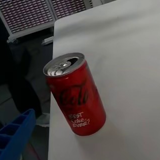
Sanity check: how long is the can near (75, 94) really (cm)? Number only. 11.1
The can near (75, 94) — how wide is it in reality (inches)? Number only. 2.0
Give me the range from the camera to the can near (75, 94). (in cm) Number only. 22.6
